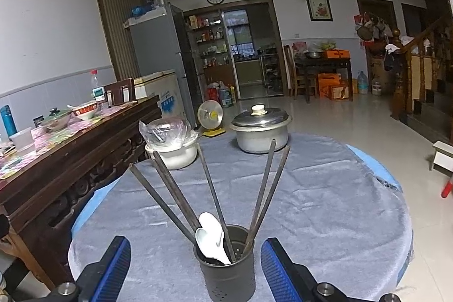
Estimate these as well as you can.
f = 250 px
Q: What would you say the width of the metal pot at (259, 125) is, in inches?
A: About 7.5 inches.
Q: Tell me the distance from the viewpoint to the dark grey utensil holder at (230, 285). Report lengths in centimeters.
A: About 29.7 centimeters.
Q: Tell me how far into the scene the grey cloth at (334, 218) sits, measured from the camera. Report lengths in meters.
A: About 0.432 meters.
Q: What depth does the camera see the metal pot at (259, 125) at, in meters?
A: About 0.728 meters.
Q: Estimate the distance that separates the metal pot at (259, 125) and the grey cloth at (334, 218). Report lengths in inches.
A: About 15.4 inches.
